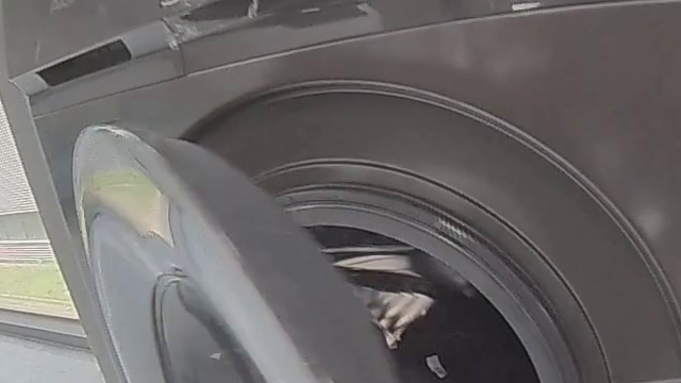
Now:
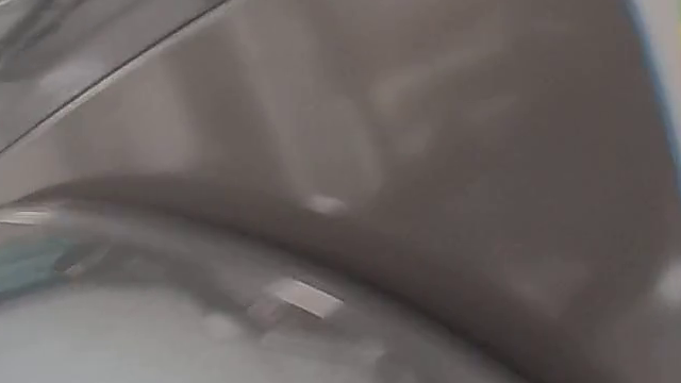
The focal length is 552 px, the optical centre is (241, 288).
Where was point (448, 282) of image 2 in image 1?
[612, 176]
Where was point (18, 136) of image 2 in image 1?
[369, 31]
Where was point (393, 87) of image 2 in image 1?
[616, 79]
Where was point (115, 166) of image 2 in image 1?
[440, 69]
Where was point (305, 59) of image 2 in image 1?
[578, 51]
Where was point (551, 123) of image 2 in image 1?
[680, 117]
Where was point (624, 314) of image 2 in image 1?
out of view
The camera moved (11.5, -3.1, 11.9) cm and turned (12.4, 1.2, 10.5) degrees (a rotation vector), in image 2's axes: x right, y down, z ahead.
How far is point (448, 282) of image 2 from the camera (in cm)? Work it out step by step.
Same point in image 1: (612, 176)
Lens distortion: too large to triangulate
Depth by eye ~ 12.4 cm
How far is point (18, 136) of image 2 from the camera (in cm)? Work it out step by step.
Same point in image 1: (369, 31)
Lens distortion: too large to triangulate
Depth by eye ~ 17.3 cm
